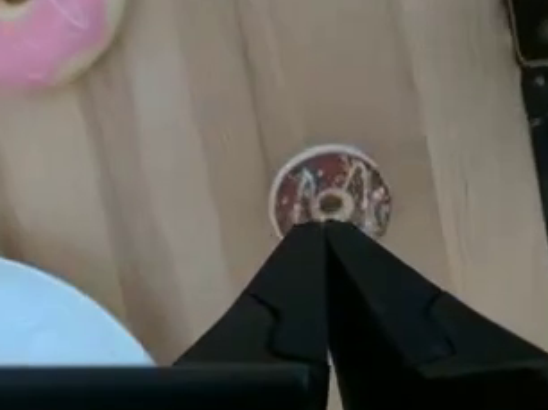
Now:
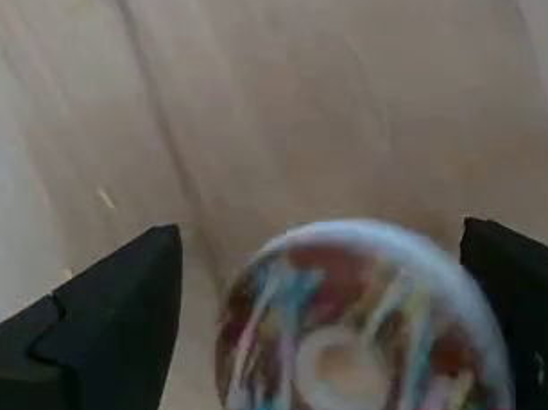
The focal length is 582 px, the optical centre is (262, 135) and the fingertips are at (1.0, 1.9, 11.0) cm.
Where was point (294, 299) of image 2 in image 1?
[313, 180]
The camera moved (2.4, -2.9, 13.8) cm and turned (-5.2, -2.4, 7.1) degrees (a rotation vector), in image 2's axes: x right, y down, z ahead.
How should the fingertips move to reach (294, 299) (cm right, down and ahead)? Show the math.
Same point in image 1: (313, 180)
Lens distortion: small
Corrected for the turn = (313, 180) rotated by (5.2, 2.4, -7.1) degrees = (339, 119)
Parallax in y = 119 - 299 = -180 px
Pixels from centre = 119 - 135 = -16 px
Depth = (focal length × move down - pixels from centre × move ahead) / parallax = (582 × (-2.9) - (-16) × 13.8) / (-180) = (-1687.8 - (-220.8)) / (-180) = -1467 / (-180) = 8.2 cm
Right of the camera = (x - centre x) × depth / focal length = (294 - 262) × 8.2 / 582 = 0.5 cm
Down from the camera = (y - centre y) × depth / focal length = (299 - 135) × 8.2 / 582 = 2.3 cm
Offset = (right, down, depth) - fingertips = (0.5, 2.3, 8.2) - (1.0, 1.9, 11.0) = (-0.5, 0.4, -2.8) cm
If I closed now, would that point be between the fingertips? maybe
